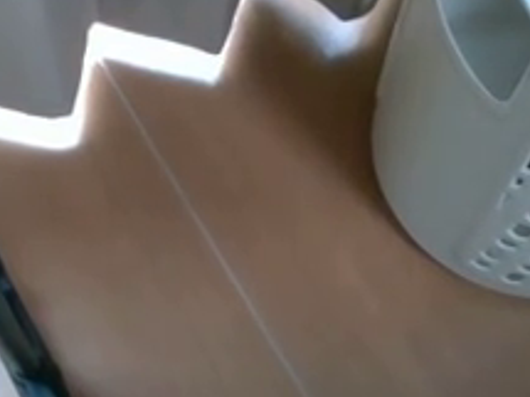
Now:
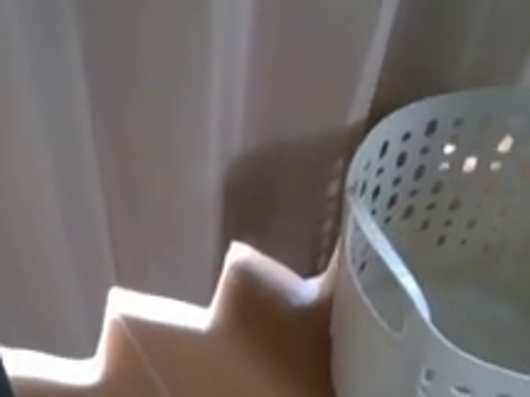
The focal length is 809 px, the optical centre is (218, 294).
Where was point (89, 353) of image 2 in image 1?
[65, 111]
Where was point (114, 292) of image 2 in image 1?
[96, 30]
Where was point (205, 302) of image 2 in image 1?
[215, 46]
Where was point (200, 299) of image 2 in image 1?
[209, 43]
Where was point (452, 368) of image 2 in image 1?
out of view
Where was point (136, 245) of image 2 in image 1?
out of view
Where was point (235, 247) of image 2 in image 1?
out of view
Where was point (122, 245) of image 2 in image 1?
out of view
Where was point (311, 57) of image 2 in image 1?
out of view
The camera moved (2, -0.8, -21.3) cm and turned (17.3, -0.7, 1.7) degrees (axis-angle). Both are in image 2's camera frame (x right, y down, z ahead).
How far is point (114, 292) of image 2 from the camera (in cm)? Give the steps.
Same point in image 1: (96, 30)
Lens distortion: small
Without the rotation = (96, 30) rotated by (-17.3, 0.7, -1.7) degrees = (108, 287)
Disparity in x = 108 - 114 = -6 px, too small to triangulate
Depth by eye ~ 110.0 cm
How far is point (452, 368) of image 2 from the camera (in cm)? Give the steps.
Same point in image 1: out of view, so can't triangulate
Depth by eye ~ 70.6 cm
